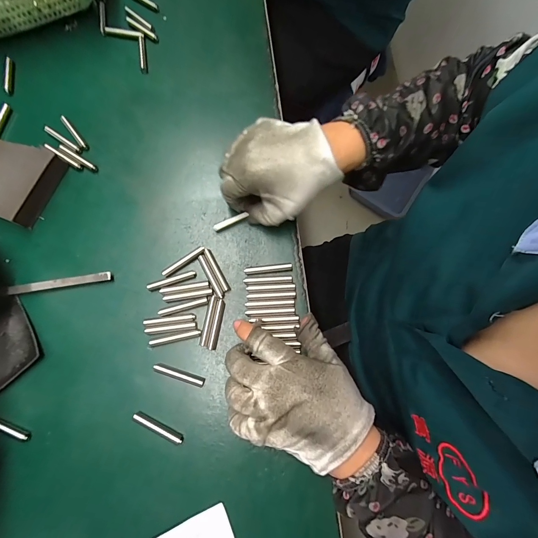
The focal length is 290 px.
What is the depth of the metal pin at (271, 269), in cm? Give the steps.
Edge pixels: (243, 272), (292, 266)
Real span ≈ 5.0 cm
Span in pixels = √((292 - 243)² + (272 - 266)²) = 49 px
Distance from the camera = focal length · real span / span in pixels = 290 · 5.0 / 49 = 29.6 cm
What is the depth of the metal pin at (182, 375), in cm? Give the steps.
Edge pixels: (153, 365), (204, 383)
Real span ≈ 5.1 cm
Span in pixels = √((204 - 153)² + (383 - 365)²) = 54 px
Distance from the camera = focal length · real span / span in pixels = 290 · 5.1 / 54 = 27.4 cm
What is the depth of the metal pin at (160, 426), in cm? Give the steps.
Edge pixels: (134, 414), (183, 441)
Real span ≈ 5.1 cm
Span in pixels = √((183 - 134)² + (441 - 414)²) = 56 px
Distance from the camera = focal length · real span / span in pixels = 290 · 5.1 / 56 = 26.4 cm
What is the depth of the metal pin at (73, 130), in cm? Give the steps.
Edge pixels: (62, 115), (86, 150)
Real span ≈ 4.8 cm
Span in pixels = √((86 - 62)² + (150 - 115)²) = 42 px
Distance from the camera = focal length · real span / span in pixels = 290 · 4.8 / 42 = 33.1 cm
